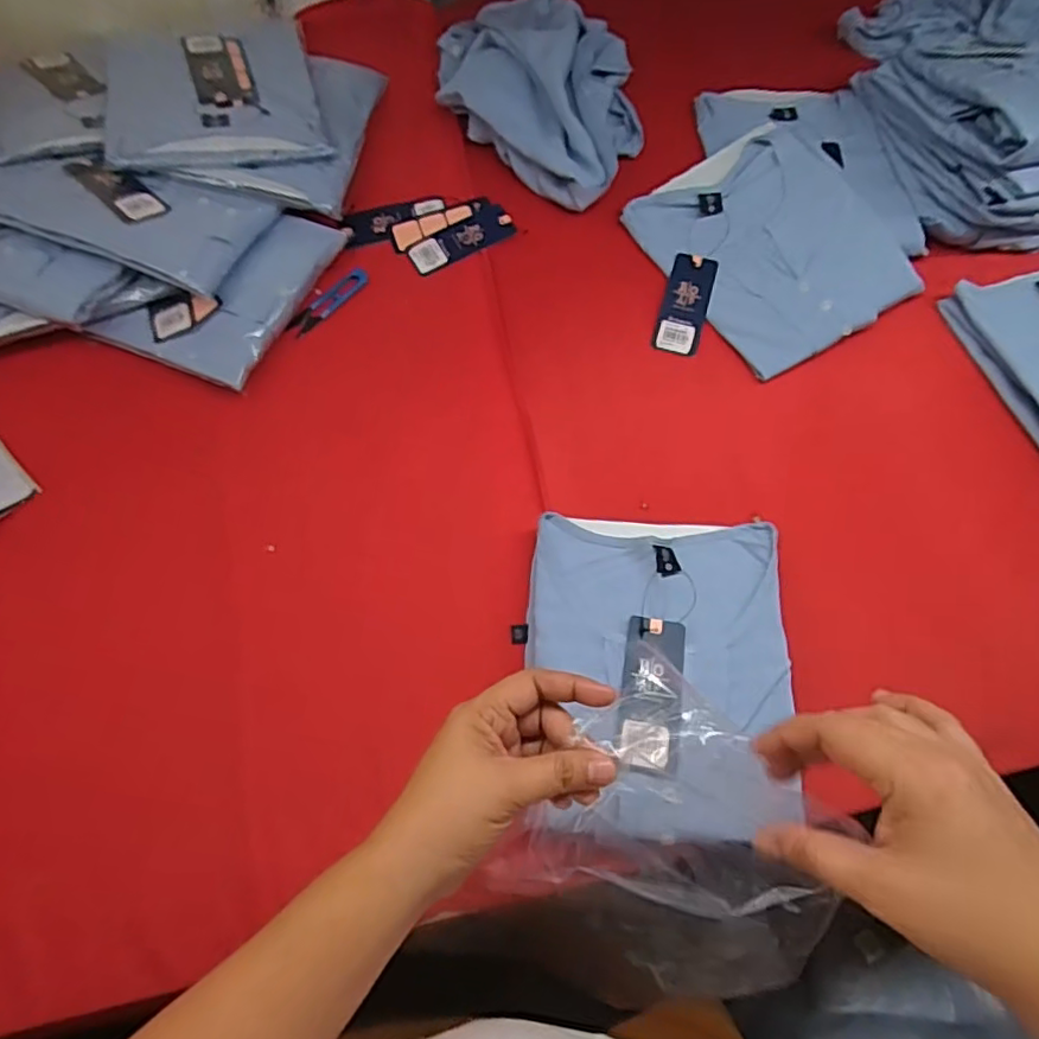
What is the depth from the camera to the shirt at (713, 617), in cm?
55.8
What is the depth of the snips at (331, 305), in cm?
72.9
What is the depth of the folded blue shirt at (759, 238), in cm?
74.3
